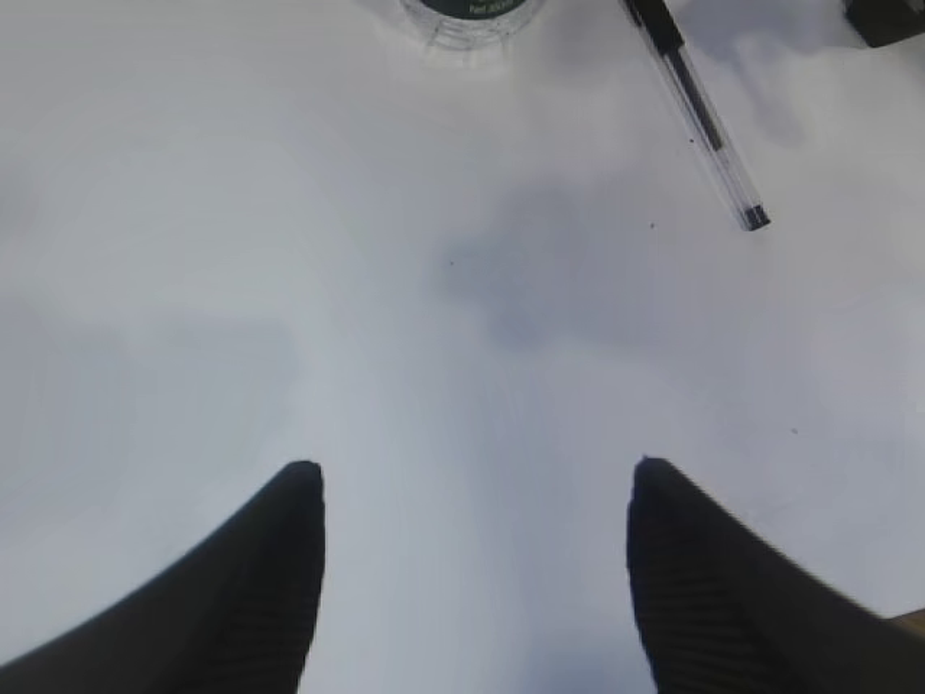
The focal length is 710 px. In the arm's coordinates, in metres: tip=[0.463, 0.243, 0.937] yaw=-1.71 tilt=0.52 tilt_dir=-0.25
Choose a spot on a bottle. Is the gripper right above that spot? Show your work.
Bottle: pixel (460, 25)
Where the gripper would land: (443, 463)
Offset right in the image ≈ 0.003 m
Offset up in the image ≈ 0.166 m
Image right, in the arm's axes = (cos(yaw), sin(yaw)) = (cos(-1.71), sin(-1.71)) = (-0.139, -0.990)
Image up, in the arm's axes = (-sin(yaw), cos(yaw)) = (0.990, -0.139)
Move = offset right × image right + offset up × image up = 0.003 × (-0.139, -0.990) + 0.166 × (0.990, -0.139) = (0.164, -0.026) m
Goal = tip + move = (0.463, 0.243) + (0.164, -0.026) = (0.627, 0.217) m
Length of the move = √(0.164² + (-0.026)²) = 0.166 m
Lined up (within 0.02 m)? 0.166 ≥ 0.02, so no
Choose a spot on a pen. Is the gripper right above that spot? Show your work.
Pen: pixel (659, 28)
Where the gripper would land: (443, 463)
Offset right in the image ≈ 0.087 m
Offset up in the image ≈ 0.180 m
Image right, in the arm's axes = (cos(yaw), sin(yaw)) = (cos(-1.71), sin(-1.71)) = (-0.139, -0.990)
Image up, in the arm's axes = (-sin(yaw), cos(yaw)) = (0.990, -0.139)
Move = offset right × image right + offset up × image up = 0.087 × (-0.139, -0.990) + 0.180 × (0.990, -0.139) = (0.166, -0.111) m
Goal = tip + move = (0.463, 0.243) + (0.166, -0.111) = (0.629, 0.132) m
Length of the move = √(0.166² + (-0.111)²) = 0.200 m
Lined up (within 0.02 m)? 0.200 ≥ 0.02, so no
